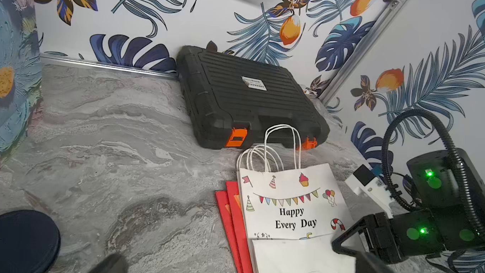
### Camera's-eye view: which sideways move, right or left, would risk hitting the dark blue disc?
left

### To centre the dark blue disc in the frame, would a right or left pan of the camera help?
left

